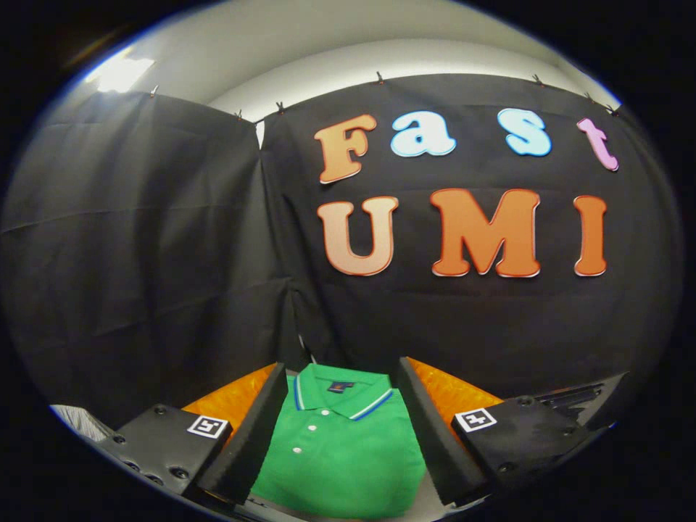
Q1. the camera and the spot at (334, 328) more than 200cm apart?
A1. no

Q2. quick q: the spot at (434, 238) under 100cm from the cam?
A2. yes

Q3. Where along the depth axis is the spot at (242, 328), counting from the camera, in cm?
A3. 90.9cm

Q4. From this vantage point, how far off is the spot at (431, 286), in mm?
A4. 822mm

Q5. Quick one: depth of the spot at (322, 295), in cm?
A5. 109.9cm

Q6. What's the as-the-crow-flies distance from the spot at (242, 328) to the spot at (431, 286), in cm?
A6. 79.1cm

